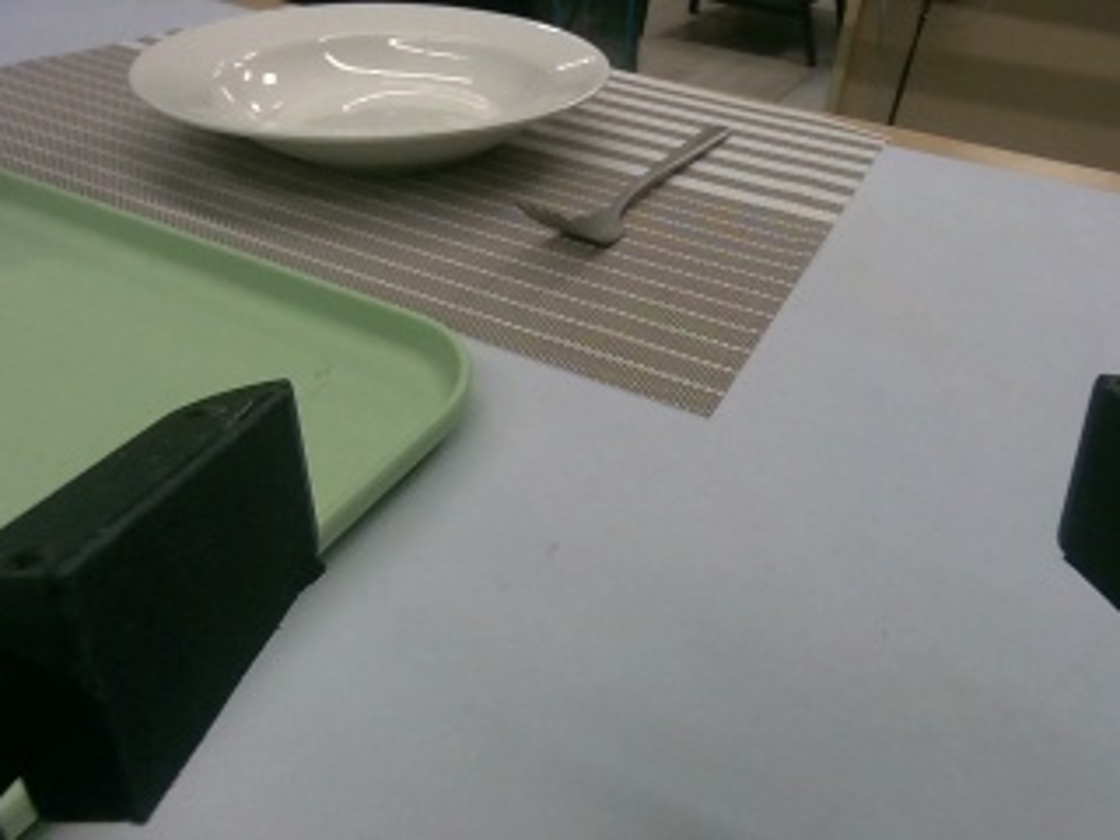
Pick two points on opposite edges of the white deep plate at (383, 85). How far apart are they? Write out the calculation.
Real span ≈ 19.6 cm
Edges: (131, 85), (600, 85)
Apparent span = 600 - 131 = 469 px
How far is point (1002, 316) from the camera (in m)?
0.280
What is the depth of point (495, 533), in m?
0.187
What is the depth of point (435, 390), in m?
0.220
